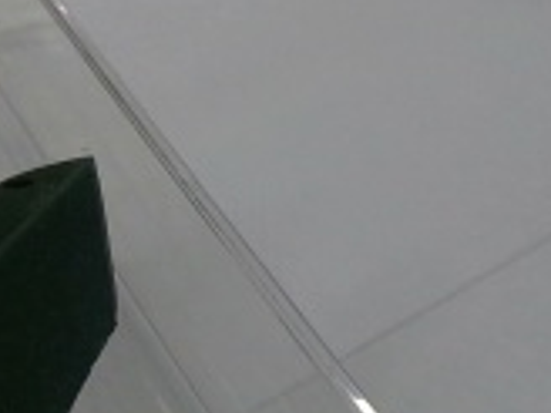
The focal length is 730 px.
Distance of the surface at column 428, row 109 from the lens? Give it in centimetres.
Its depth is about 27.6 cm.
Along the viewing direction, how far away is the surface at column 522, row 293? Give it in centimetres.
It's 21.8 cm away.
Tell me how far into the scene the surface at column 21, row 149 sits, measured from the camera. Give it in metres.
About 0.244 m from the camera.
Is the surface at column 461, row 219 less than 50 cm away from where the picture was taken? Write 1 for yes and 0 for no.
1
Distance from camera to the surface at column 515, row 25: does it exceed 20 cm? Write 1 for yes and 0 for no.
1
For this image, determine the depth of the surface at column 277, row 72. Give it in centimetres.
Somewhere near 28.3 cm.
